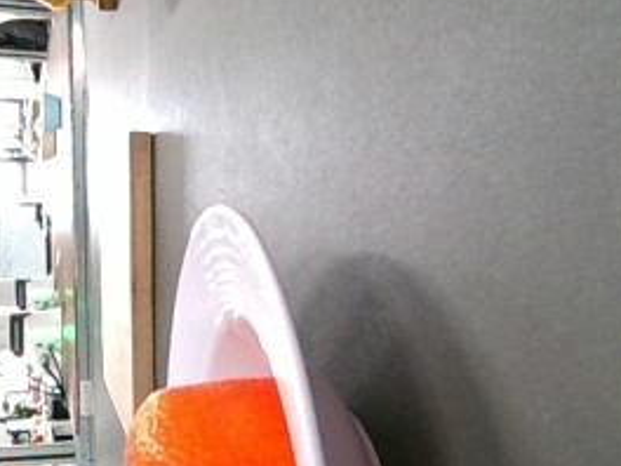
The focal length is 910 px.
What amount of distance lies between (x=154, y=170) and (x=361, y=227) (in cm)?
42.8

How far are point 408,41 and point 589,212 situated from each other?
0.286ft

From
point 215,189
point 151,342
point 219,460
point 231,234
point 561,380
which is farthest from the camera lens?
point 151,342

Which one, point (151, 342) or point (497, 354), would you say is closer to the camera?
point (497, 354)

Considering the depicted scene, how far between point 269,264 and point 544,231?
6.2 cm

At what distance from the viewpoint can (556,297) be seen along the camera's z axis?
15.3 cm

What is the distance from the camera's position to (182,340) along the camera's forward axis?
0.315m

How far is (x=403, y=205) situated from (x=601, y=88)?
0.080 m

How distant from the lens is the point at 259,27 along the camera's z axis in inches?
14.07

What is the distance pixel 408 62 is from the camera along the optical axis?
218 millimetres

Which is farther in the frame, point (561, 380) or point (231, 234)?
point (231, 234)

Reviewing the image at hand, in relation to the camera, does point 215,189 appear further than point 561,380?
Yes

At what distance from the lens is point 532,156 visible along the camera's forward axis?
16.2 cm

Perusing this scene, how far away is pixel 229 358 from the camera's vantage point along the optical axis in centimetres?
28.7

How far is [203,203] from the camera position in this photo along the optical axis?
471 millimetres

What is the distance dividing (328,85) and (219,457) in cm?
12.3

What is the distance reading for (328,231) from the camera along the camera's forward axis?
0.894 ft

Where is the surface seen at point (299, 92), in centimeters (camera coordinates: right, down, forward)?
(-0.3, -4.4, 30.3)

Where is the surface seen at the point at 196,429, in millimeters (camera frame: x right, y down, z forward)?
(-26, 45, 204)

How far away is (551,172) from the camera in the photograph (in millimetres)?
156

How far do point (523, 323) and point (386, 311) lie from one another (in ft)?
0.219

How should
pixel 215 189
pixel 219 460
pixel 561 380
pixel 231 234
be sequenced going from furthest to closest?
1. pixel 215 189
2. pixel 231 234
3. pixel 219 460
4. pixel 561 380

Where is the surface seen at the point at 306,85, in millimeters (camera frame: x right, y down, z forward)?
(-1, -45, 297)
